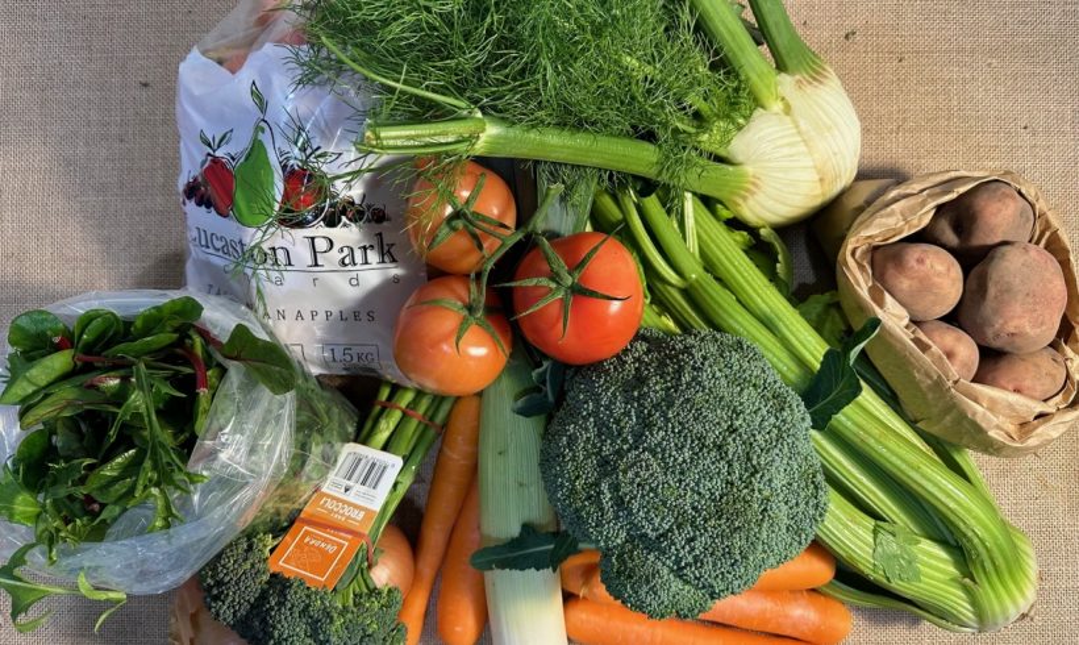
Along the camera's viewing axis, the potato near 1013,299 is 49cm out.
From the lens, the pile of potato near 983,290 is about 50cm away.
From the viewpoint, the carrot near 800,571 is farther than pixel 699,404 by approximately 7cm.
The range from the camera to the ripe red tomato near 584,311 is 45cm.
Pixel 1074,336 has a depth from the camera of 52cm.
